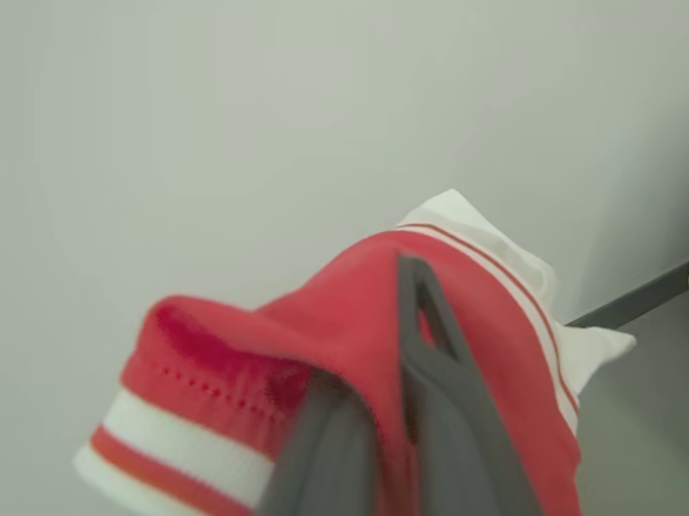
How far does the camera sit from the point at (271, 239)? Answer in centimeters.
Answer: 42.5 centimeters or so.
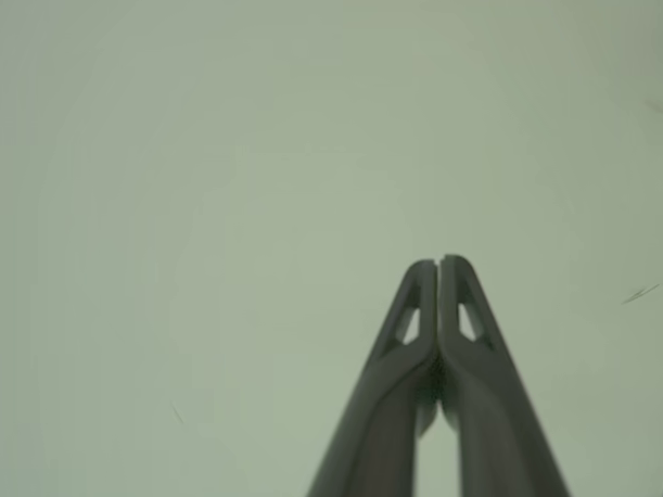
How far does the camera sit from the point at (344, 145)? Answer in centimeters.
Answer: 54.1 centimeters or so.
